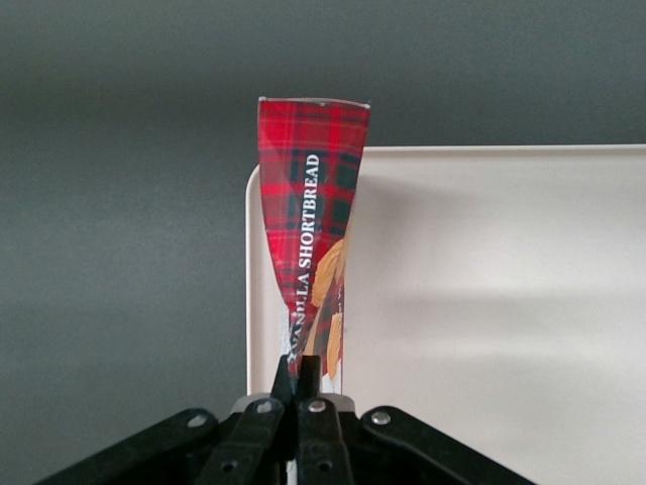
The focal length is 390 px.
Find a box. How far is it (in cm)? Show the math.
Location: (311, 227)
Edge pixels: (310, 353), (314, 98)
Span in pixels = √((314 - 310)² + (353 - 98)²) = 255 px
Physical span ≈ 9.4 cm
Depth = focal length · physical span / span in pixels = 390 · 9.4 / 255 = 14.4 cm
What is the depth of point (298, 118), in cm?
14.2
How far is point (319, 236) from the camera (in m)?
0.141
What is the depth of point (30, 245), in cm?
28.6
